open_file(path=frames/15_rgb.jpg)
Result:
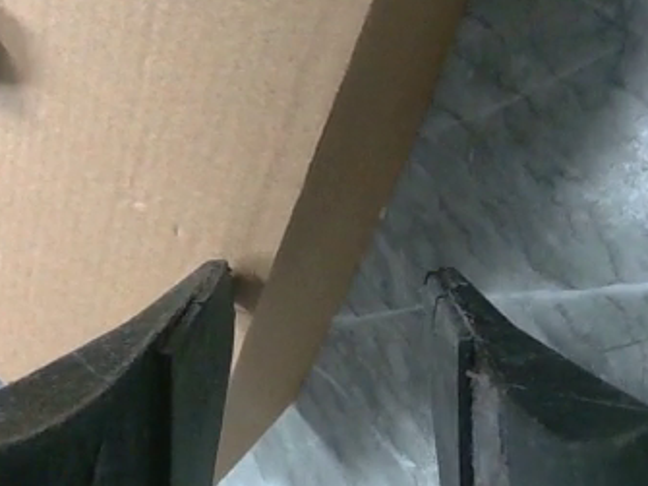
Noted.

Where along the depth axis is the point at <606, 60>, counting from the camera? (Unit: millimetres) 133 mm
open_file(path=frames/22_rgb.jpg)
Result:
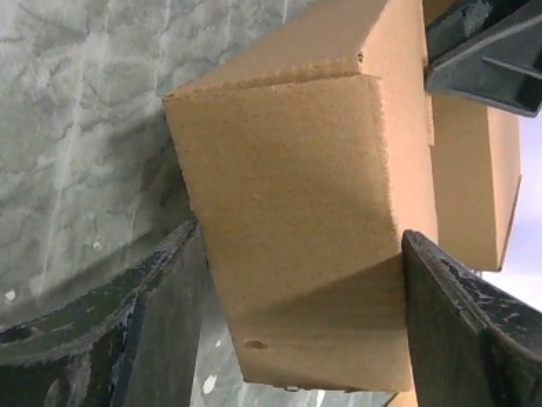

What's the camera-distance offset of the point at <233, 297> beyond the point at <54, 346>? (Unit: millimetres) 79 mm
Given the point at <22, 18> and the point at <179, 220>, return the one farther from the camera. The point at <179, 220>
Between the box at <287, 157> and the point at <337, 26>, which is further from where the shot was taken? The point at <337, 26>
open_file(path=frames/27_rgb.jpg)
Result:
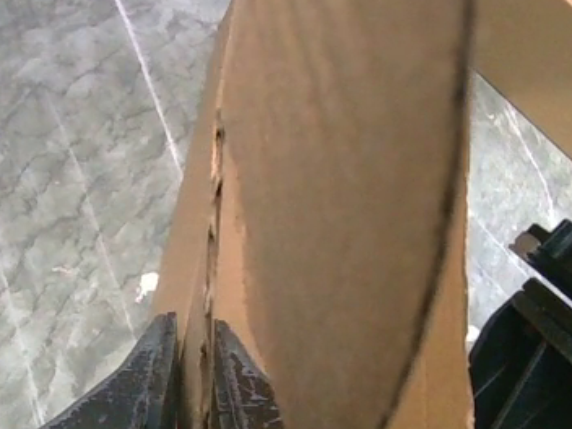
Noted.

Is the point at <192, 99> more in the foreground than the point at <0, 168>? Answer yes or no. No
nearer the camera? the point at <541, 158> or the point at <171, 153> The point at <171, 153>
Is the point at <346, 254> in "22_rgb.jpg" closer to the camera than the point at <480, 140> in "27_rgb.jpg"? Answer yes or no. Yes
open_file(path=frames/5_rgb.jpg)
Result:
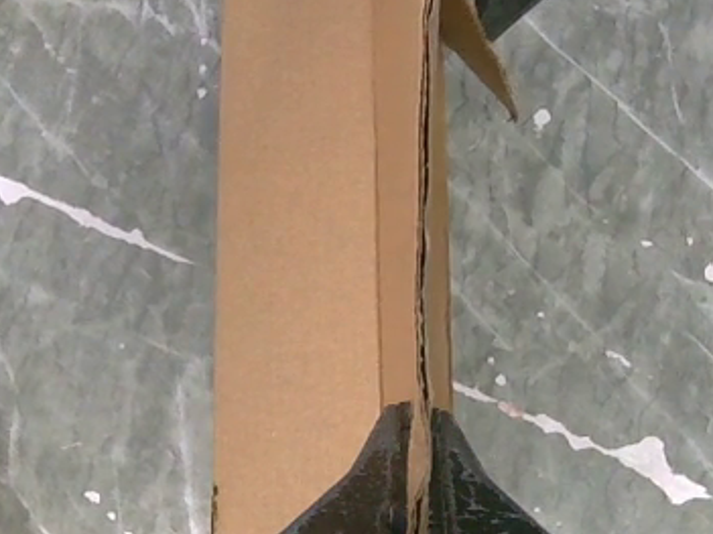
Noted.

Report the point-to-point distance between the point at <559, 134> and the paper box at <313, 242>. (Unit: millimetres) 142 mm
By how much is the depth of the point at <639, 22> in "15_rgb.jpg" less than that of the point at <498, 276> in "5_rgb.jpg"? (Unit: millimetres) 193 mm
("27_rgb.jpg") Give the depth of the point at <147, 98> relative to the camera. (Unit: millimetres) 243 mm
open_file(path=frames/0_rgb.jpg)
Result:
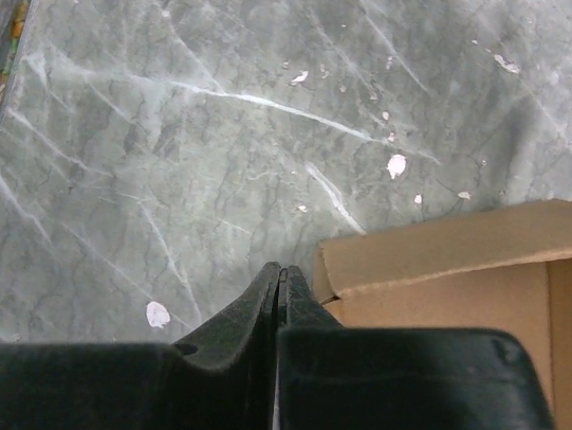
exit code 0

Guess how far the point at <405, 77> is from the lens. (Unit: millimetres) 146 mm
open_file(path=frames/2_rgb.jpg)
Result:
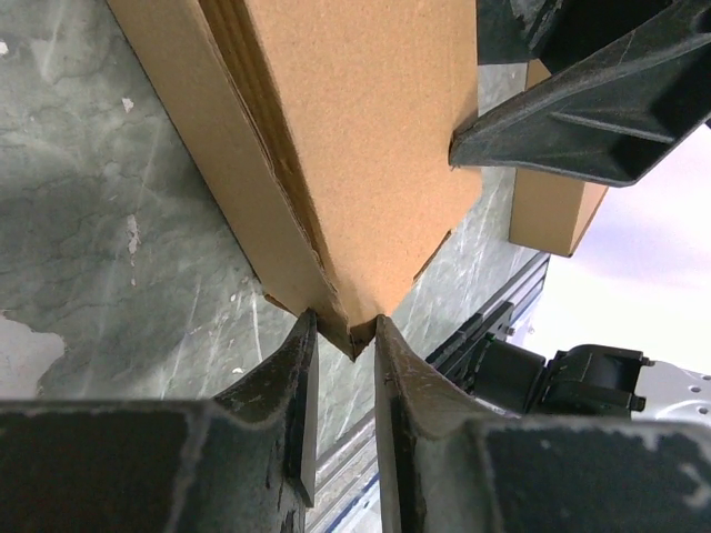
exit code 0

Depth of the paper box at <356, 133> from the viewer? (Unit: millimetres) 109 mm
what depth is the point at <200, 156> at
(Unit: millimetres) 122 mm
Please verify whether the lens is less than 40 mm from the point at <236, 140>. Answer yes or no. No
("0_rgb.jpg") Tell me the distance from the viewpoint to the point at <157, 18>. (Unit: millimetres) 140 mm
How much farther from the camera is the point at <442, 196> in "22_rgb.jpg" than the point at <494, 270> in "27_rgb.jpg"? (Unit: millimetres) 141 mm
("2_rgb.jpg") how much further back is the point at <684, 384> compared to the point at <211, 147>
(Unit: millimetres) 208 mm
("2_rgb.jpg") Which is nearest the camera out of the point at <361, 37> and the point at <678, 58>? The point at <361, 37>
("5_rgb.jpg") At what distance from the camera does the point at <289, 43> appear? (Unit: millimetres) 255 mm
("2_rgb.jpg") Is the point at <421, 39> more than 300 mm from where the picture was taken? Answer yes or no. No
